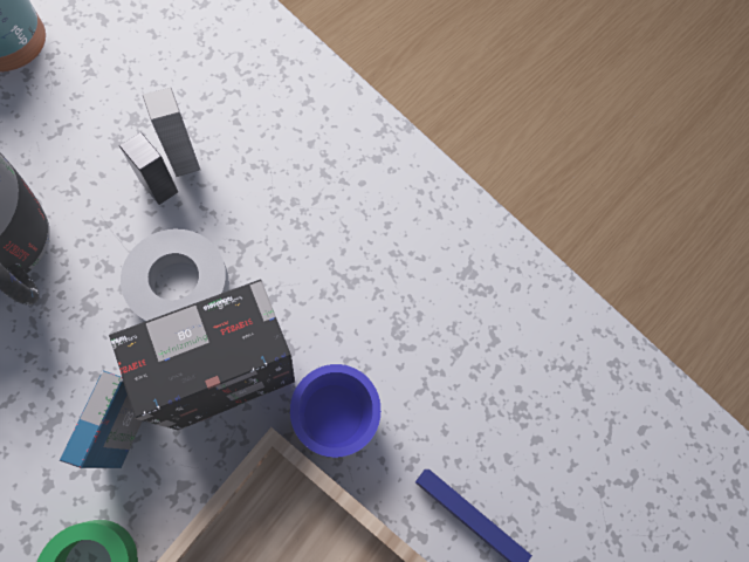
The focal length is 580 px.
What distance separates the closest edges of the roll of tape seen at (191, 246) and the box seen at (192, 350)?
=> About 15 millimeters
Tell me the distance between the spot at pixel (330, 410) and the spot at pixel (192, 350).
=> About 119 millimeters
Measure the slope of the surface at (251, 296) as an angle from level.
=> About 0 degrees
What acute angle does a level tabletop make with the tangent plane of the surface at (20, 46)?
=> About 89 degrees
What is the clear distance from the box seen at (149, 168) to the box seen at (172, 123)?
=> About 5 millimeters
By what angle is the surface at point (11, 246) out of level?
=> About 86 degrees
